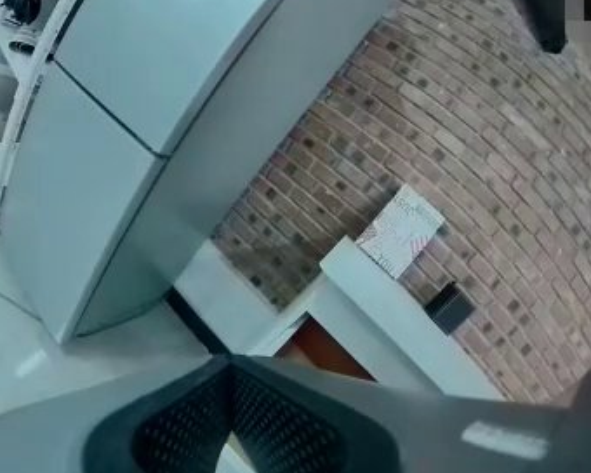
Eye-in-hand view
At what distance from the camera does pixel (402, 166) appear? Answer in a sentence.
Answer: Along the camera's viewing axis, pixel (402, 166) is 88.8 centimeters out.
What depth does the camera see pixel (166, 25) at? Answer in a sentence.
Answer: In camera coordinates, pixel (166, 25) has a depth of 35.5 centimeters.
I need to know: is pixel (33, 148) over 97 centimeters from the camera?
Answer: no
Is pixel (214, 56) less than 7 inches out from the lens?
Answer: no
